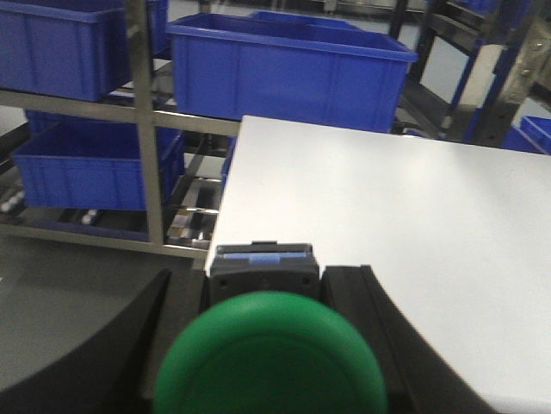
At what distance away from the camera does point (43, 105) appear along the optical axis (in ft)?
2.98

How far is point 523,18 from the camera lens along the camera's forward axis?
78.6cm

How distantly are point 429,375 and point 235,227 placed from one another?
50.2cm

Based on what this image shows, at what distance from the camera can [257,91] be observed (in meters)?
0.85

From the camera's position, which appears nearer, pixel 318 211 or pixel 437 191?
pixel 318 211

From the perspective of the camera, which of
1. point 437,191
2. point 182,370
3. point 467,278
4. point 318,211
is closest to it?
point 182,370

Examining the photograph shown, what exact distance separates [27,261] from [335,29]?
3.999 ft

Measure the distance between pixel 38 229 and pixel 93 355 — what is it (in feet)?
4.11

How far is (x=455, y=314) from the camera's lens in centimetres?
49.2

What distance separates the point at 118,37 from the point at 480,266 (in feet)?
2.66

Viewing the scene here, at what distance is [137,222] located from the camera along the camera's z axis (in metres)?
1.39

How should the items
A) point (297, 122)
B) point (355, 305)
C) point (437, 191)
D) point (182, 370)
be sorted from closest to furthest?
point (182, 370), point (355, 305), point (437, 191), point (297, 122)

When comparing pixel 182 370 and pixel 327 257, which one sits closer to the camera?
pixel 182 370

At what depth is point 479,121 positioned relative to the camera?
35.94 inches

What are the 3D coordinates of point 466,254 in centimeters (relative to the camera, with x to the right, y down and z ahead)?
(26.7, 8.8, 57.0)

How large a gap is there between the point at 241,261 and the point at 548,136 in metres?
1.79

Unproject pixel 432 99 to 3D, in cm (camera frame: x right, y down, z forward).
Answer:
(41.9, -22.1, 107.0)

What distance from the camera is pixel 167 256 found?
4.936 ft

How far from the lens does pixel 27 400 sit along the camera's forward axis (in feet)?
0.21

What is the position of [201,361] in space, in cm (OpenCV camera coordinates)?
(-1.1, 3.0, 7.5)

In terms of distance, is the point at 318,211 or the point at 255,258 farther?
the point at 318,211

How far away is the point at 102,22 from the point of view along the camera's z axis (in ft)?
2.73

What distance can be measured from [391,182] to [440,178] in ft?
0.29
